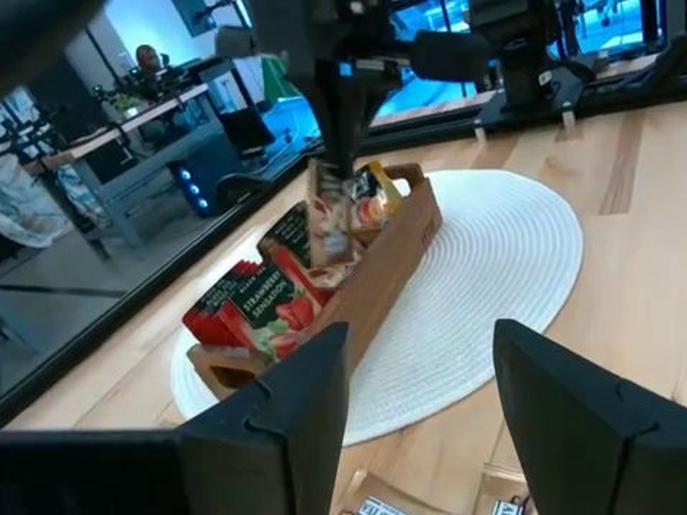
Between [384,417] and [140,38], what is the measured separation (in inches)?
164.69

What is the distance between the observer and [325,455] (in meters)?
0.081

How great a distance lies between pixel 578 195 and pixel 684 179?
0.080 metres

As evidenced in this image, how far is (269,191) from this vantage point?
2.307ft

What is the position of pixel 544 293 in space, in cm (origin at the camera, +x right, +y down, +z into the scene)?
(13.7, 2.5, 30.6)

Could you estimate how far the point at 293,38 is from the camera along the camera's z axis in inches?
10.98

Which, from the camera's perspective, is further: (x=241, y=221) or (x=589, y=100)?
(x=241, y=221)

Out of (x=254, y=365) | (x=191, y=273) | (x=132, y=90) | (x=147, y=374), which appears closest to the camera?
(x=254, y=365)

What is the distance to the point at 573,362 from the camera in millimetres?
78

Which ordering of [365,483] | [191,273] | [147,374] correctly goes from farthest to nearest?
[191,273] > [147,374] > [365,483]

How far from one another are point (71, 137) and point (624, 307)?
402.4cm

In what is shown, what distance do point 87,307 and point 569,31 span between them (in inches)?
121.24

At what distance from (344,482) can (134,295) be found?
0.395 m

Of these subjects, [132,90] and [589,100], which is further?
[132,90]

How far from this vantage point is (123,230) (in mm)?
3399

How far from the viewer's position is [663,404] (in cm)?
6.2

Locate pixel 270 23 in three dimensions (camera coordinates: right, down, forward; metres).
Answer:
(-0.042, -0.138, 0.281)

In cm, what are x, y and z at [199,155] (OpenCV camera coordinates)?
(-104.1, -74.8, 352.2)

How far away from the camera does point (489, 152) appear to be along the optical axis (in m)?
0.536

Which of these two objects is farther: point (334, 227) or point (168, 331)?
point (168, 331)

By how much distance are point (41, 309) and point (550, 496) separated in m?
3.727

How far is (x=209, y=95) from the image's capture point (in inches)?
148.71

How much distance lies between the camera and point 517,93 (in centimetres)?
54.9
